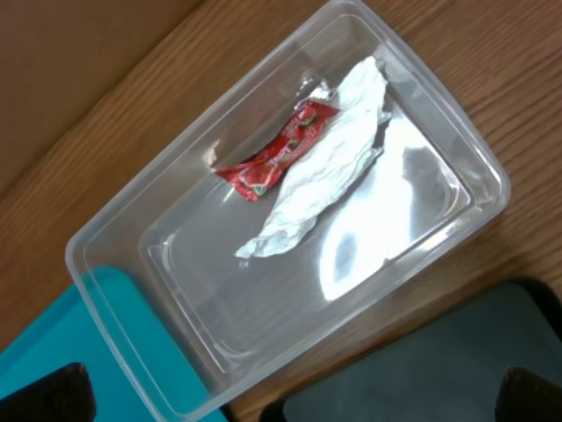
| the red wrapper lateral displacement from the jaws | left: 0.038 m |
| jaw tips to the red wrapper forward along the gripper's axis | 0.306 m |
